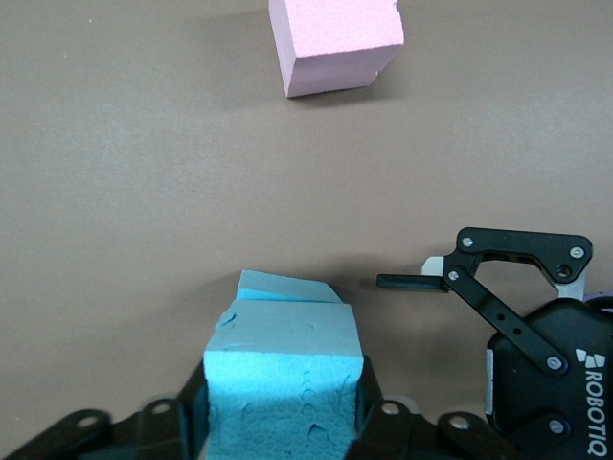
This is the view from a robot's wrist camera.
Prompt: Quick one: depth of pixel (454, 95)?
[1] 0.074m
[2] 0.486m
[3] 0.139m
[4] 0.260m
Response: 4

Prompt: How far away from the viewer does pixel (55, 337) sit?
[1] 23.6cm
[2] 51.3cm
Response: 1

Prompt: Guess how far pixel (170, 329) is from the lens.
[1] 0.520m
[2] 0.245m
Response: 2

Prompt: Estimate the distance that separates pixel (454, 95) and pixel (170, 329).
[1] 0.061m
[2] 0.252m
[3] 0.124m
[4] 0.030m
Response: 2

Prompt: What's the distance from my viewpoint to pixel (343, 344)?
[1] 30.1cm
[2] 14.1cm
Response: 2

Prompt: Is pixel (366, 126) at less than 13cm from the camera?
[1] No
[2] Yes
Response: 1

